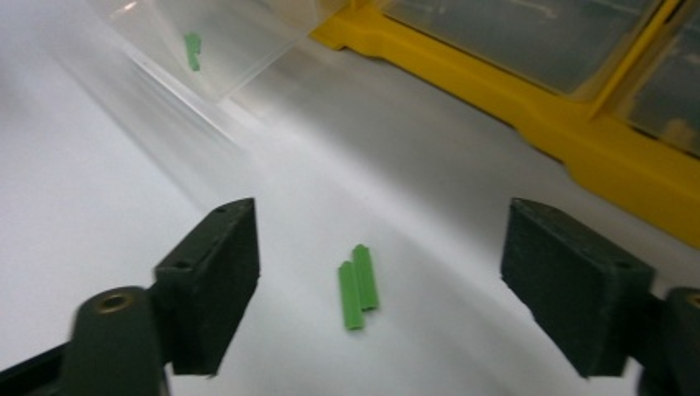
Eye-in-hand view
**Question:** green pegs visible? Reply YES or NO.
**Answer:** YES

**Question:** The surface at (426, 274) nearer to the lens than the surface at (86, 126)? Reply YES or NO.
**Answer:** YES

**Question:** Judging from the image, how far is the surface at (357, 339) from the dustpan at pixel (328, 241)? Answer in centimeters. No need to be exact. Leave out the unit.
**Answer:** not in the image

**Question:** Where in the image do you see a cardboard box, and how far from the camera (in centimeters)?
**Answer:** no cardboard box visible

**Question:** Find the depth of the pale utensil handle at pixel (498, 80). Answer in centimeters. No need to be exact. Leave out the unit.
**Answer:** pale utensil handle not visible

